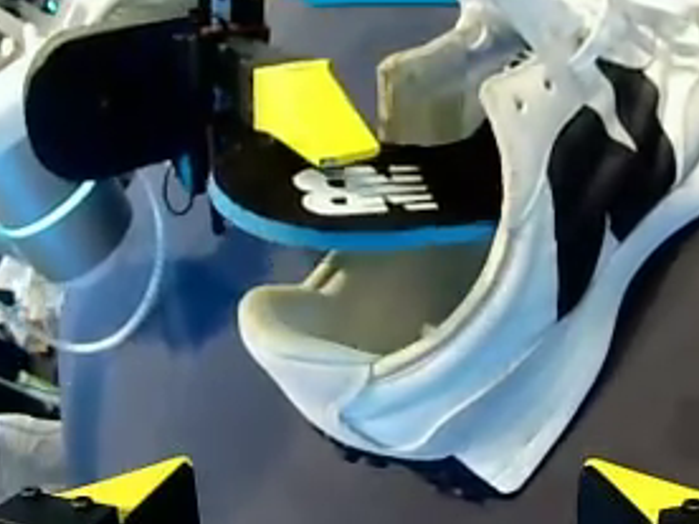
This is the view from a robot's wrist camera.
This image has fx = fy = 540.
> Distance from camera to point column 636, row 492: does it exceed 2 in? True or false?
True
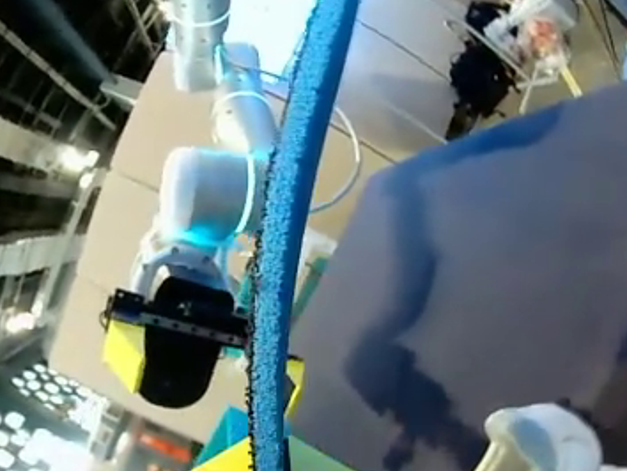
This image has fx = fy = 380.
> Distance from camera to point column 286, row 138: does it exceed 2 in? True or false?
True
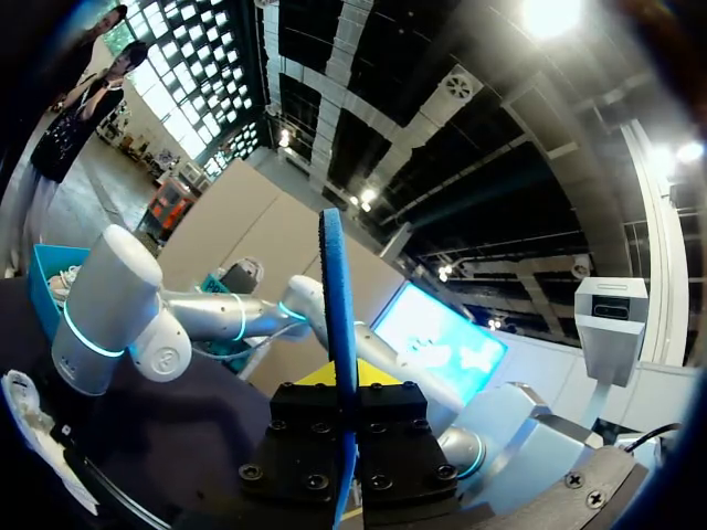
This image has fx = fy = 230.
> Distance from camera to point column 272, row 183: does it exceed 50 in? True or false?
True
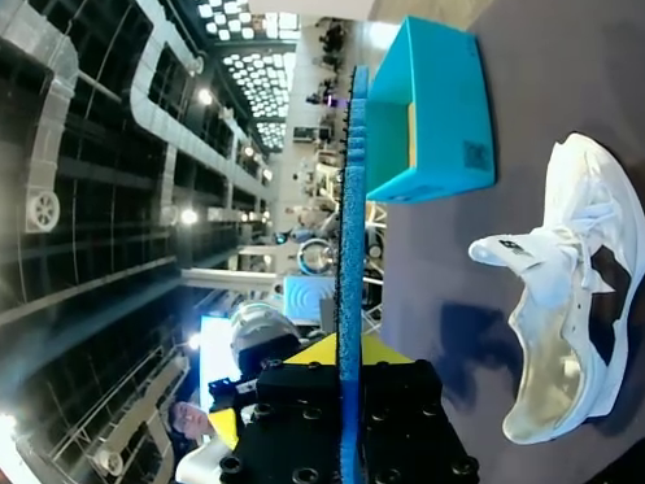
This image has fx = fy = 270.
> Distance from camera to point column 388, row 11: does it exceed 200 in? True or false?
False
